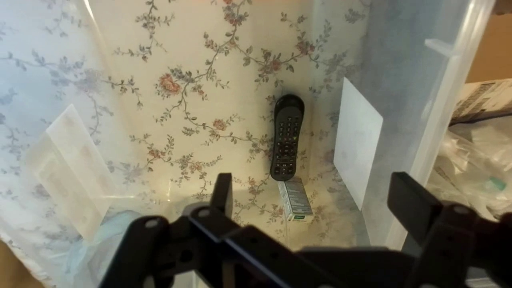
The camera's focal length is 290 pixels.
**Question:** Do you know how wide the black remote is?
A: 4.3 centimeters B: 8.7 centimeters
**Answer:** A

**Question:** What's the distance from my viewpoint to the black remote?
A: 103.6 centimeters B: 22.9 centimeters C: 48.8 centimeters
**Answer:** C

